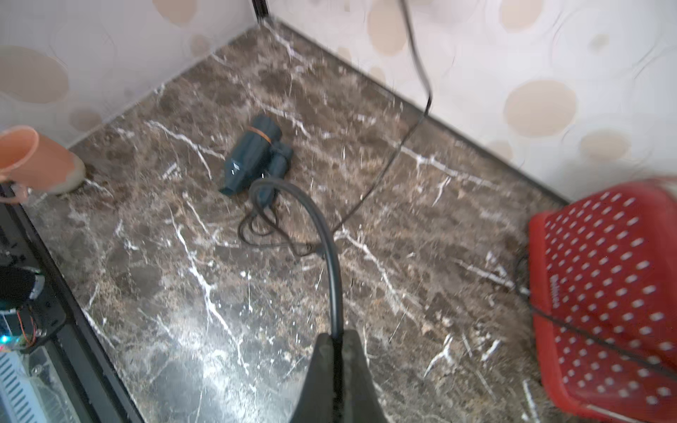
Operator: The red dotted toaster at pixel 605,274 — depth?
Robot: 0.283 m.
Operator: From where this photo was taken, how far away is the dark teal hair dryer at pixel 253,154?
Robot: 0.445 m.
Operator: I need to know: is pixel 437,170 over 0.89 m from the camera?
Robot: no
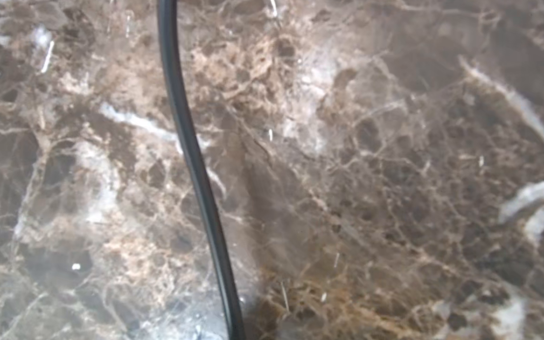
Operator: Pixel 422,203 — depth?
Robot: 0.098 m.
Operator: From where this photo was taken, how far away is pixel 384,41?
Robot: 0.108 m.
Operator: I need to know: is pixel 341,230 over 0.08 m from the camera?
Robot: yes
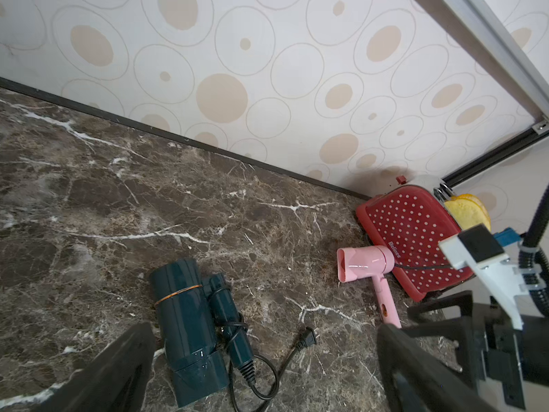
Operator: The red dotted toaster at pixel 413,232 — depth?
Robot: 0.591 m.
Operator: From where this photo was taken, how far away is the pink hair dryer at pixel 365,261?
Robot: 0.536 m.
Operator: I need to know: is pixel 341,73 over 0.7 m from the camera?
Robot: no
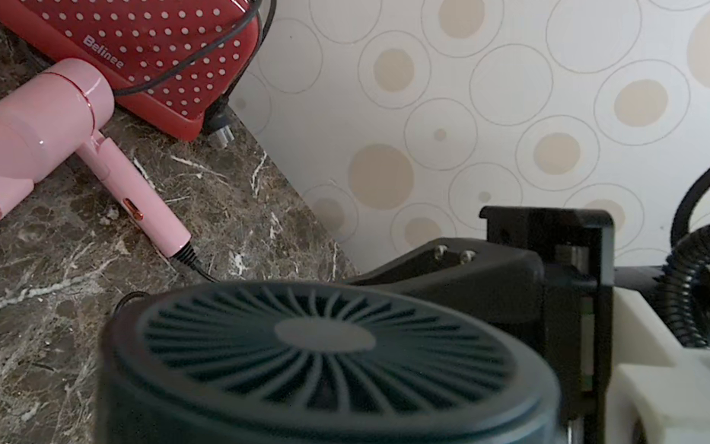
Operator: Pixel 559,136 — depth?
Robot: 0.736 m.
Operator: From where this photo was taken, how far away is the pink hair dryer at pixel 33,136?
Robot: 0.381 m.
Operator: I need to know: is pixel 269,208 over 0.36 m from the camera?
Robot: yes
